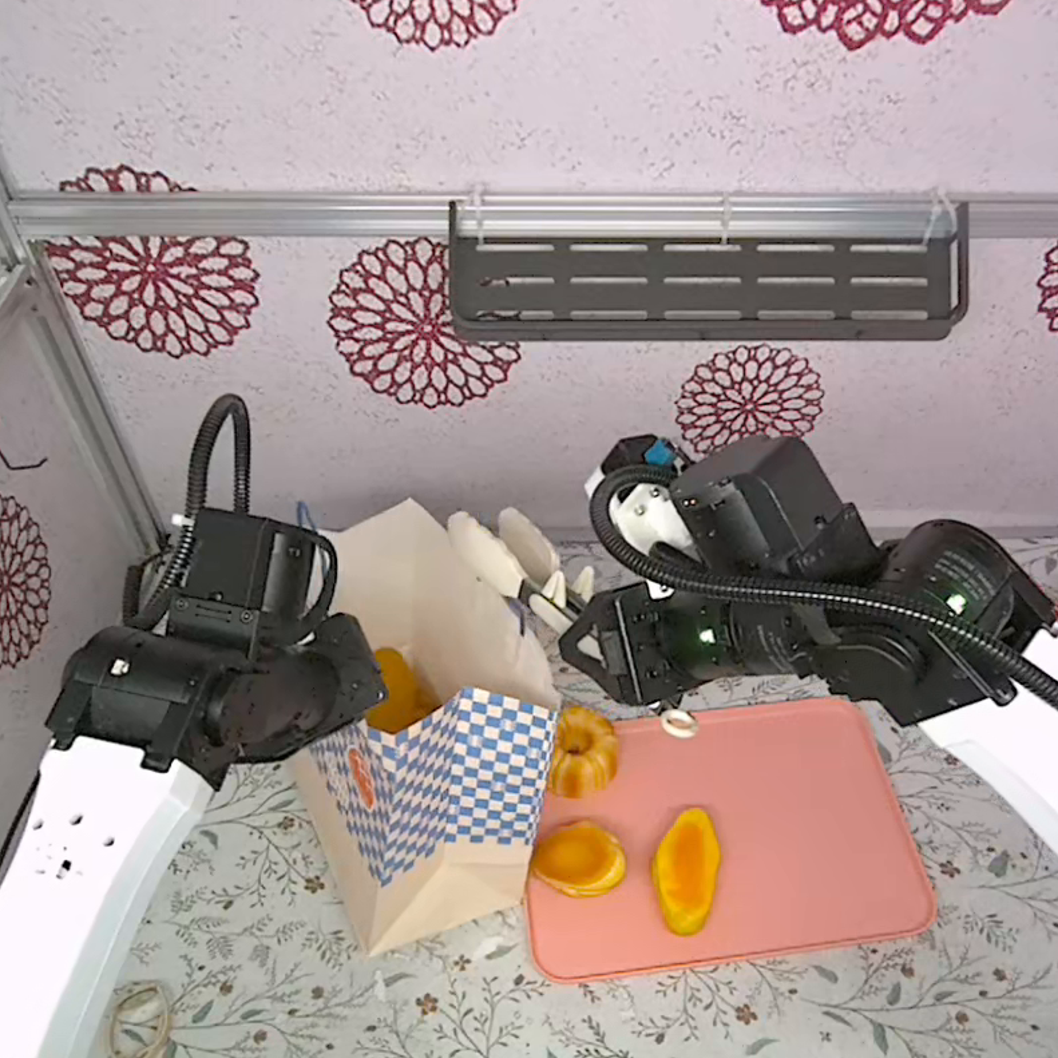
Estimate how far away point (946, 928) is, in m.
0.92
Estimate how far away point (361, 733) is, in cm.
70.6
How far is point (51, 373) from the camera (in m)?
1.05
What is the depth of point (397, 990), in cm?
88.6
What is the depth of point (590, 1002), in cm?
87.2
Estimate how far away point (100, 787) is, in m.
0.45
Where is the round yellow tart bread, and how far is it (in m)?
(581, 859), 0.907 m
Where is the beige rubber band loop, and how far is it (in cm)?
(117, 1002), 85.8 cm
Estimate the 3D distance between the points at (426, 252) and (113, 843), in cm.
73.7
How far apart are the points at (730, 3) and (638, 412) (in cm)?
42.5
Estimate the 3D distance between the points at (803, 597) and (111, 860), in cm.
32.8
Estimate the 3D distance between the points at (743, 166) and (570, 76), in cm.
18.1
